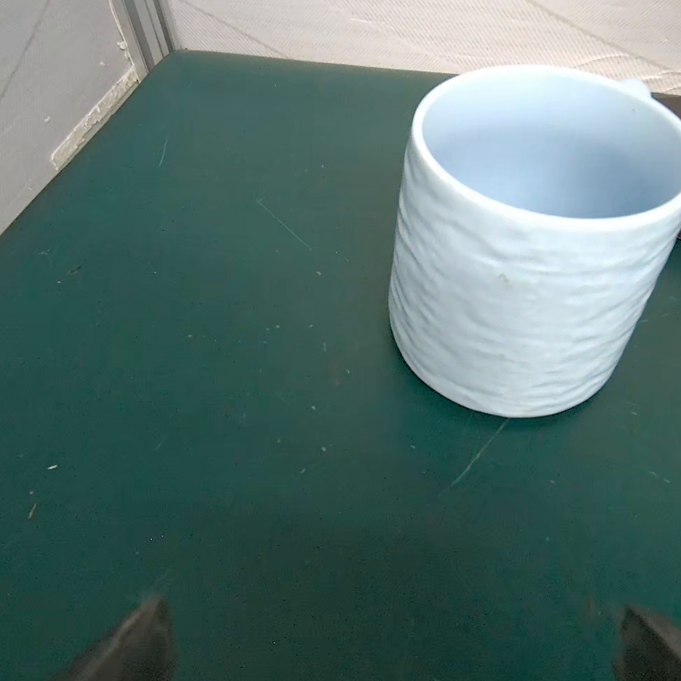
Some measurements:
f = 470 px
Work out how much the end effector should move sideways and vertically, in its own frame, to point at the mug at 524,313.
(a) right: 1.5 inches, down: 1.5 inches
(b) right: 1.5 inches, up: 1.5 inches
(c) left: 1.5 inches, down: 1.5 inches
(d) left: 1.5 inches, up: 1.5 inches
(b) right: 1.5 inches, up: 1.5 inches

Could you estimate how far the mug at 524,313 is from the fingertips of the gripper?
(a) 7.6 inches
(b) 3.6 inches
(b) 3.6 inches

